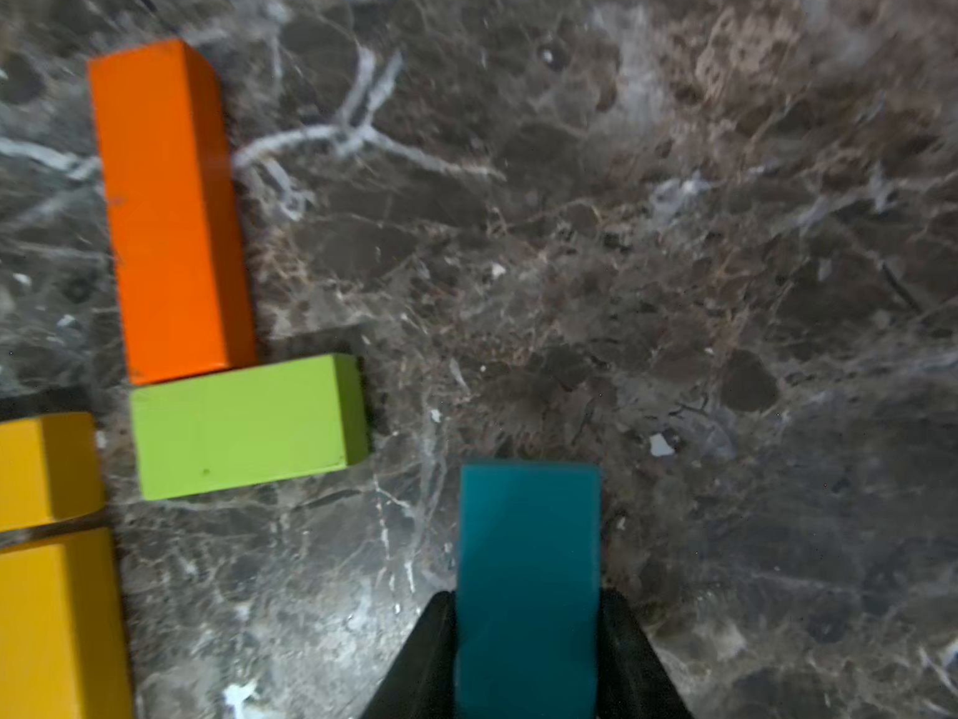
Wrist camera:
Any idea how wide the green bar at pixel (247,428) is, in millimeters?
30 mm
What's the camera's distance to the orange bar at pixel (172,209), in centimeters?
11.9 cm
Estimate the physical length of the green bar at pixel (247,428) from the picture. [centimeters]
6.3 cm
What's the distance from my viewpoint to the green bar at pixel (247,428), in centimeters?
11.6 cm
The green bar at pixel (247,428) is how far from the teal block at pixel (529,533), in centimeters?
8.4 cm
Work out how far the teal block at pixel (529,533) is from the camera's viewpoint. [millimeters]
86 mm
